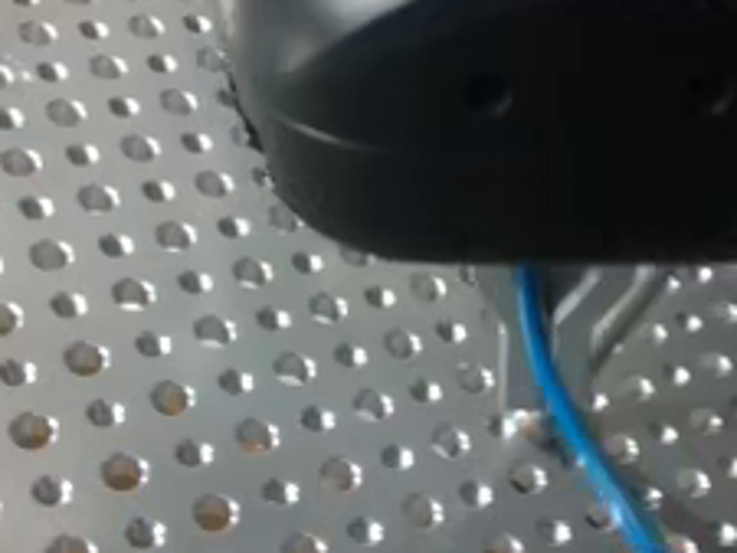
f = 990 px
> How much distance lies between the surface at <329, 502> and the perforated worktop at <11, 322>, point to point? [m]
~0.080 m
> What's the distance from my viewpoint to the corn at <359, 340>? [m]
I don't see the corn anywhere in the frame.
